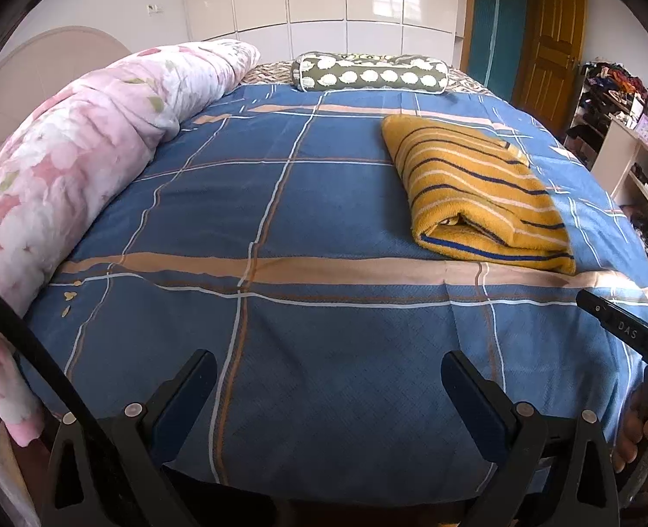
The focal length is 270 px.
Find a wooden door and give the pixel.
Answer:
(548, 49)

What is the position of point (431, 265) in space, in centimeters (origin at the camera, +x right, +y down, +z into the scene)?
(9.7, 0.1, 22.7)

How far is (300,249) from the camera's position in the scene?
25.3cm

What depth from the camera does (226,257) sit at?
0.252m

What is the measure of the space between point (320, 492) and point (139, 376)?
16.5 centimetres

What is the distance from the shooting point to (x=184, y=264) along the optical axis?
9.76 inches

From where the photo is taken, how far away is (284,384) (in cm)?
17.0

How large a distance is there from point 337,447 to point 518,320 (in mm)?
184

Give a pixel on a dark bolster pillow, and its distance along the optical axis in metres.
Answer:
(370,75), 0.546 metres

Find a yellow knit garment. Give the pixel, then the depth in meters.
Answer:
[474, 187], 0.231 meters

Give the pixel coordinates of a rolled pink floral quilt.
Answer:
(85,157)

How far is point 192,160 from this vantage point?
0.395m

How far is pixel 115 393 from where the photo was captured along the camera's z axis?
0.154 m

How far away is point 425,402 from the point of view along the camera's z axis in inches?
6.16

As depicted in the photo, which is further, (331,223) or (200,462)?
(331,223)

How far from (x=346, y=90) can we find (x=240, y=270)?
0.565 metres

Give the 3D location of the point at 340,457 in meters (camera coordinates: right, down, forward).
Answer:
(0.010, 0.124, 0.137)

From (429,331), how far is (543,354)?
0.116 m

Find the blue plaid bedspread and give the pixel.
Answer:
(314, 209)

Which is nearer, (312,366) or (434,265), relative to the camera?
(312,366)

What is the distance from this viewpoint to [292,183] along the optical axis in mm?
326

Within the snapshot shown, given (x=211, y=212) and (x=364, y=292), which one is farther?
(x=211, y=212)
